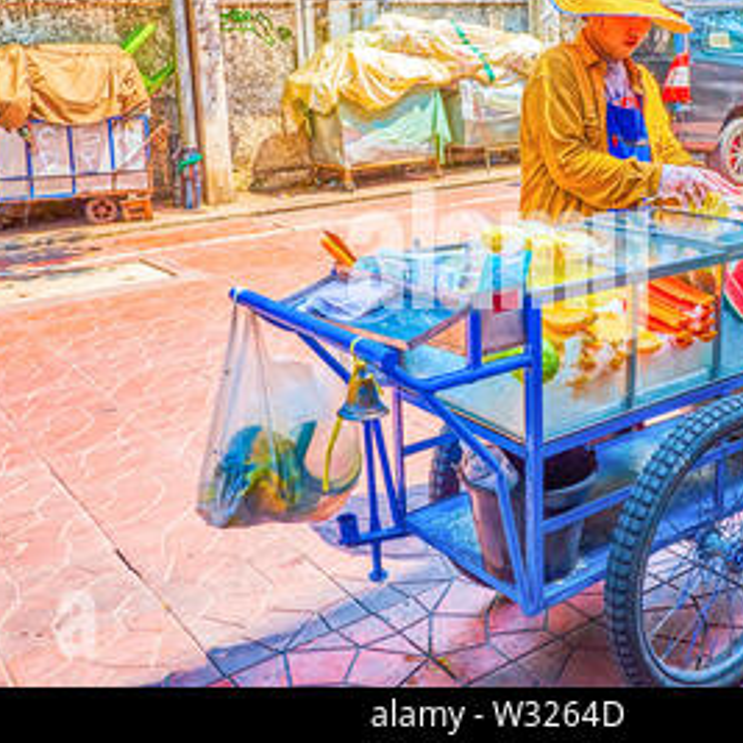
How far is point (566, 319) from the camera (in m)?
2.684
